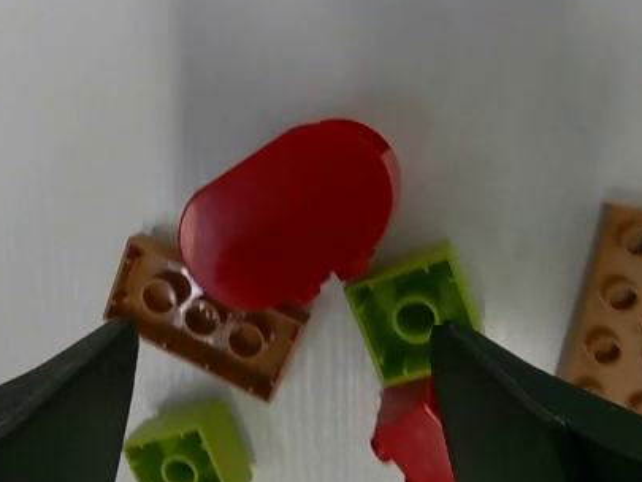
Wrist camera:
Compute the depth of the spot at pixel 145,251 in camera coordinates.

7.9 in

what is distance of the spot at pixel 441,95 to the camera

7.2 in

Estimate the distance from the camera to the spot at pixel 16,324.

9.0 in

Estimate how far from the lens the spot at pixel 127,210 is.

8.2 in

In three-dimensional space, how far apart are the spot at pixel 145,251 and the spot at pixel 506,172?

4.5 in

The spot at pixel 506,172: less than 3.3 in from camera?

no

How much is the distance from the spot at pixel 441,95 to the spot at pixel 230,319?

3.8 in

Range to the spot at pixel 230,319?

8.0 in

